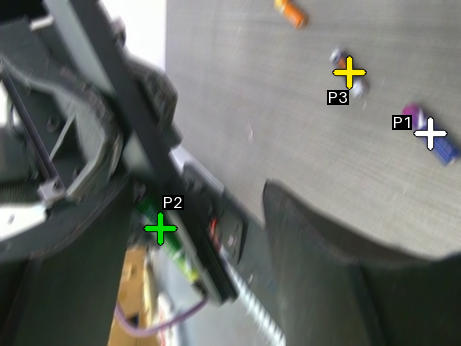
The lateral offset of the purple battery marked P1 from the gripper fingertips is 14 centimetres to the right.
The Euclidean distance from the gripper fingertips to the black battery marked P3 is 18 centimetres.
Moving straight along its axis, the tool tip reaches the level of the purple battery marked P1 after 6 centimetres.
